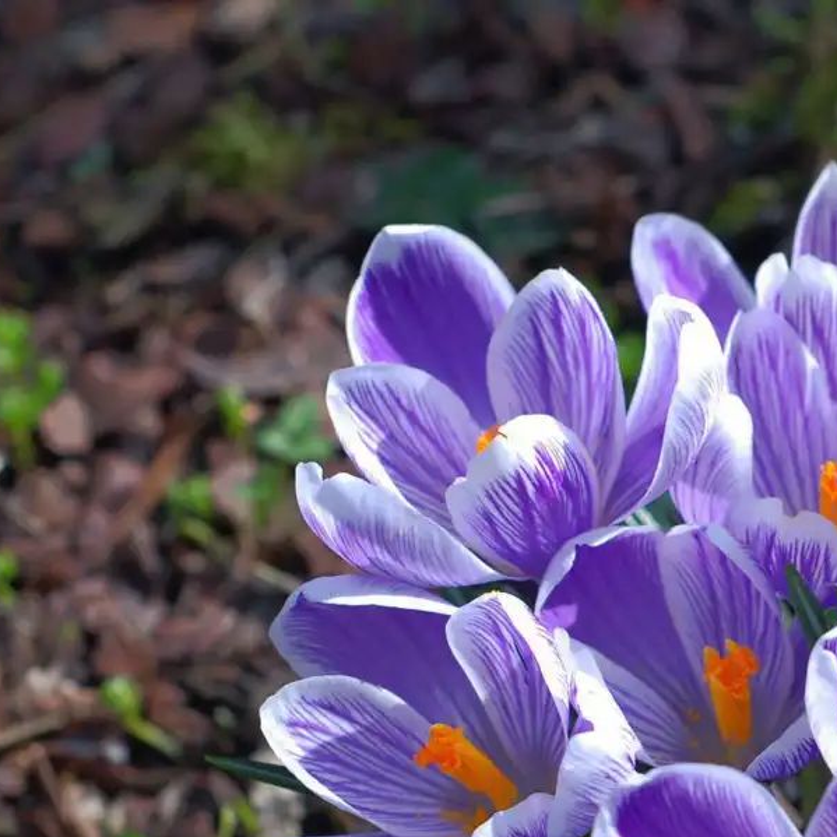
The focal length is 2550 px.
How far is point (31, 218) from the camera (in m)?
0.645
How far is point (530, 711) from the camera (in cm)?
31.0
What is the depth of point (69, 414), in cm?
56.7
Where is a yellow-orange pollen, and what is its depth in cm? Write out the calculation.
Location: (468, 773)
Endpoints: (431, 731), (499, 811)
Apparent size = sqrt((499 - 431)^2 + (811 - 731)^2) = 105 px
Physical size ≈ 1.3 cm
Distance from the camera = focal length * physical size / apparent size = 2550 * 1.3 / 105 = 31.6 cm
